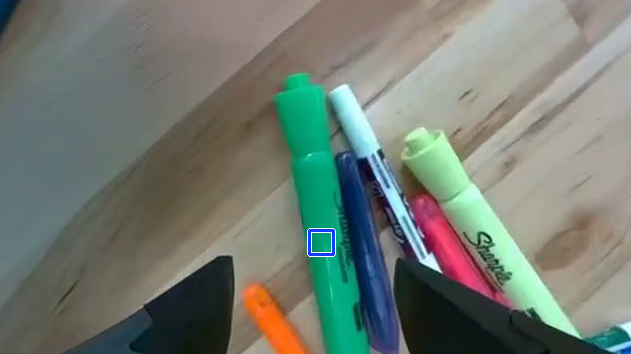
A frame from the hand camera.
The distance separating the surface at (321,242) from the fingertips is 0.043m.
